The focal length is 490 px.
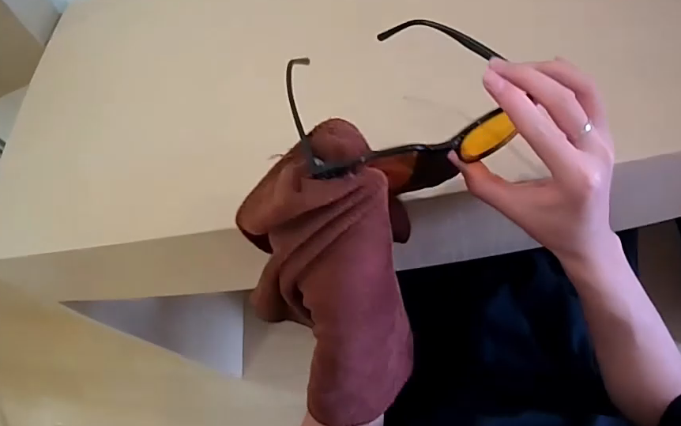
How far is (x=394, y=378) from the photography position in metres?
0.362

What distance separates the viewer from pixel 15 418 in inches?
44.90

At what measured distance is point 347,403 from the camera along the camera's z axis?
331 millimetres

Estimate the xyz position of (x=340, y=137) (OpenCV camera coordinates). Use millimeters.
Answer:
(0, -42, 268)

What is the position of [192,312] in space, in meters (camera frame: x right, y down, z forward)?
(-0.299, 0.205, 0.941)

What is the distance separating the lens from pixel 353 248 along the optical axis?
0.276 meters

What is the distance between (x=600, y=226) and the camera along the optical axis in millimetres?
284

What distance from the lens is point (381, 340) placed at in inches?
12.74

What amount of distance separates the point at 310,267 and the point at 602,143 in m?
0.192

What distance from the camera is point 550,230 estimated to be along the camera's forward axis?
290 millimetres

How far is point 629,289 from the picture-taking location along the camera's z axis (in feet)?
1.011

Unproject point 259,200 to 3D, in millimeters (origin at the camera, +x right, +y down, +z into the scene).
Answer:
(-51, -7, 303)

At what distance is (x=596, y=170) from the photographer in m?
0.253
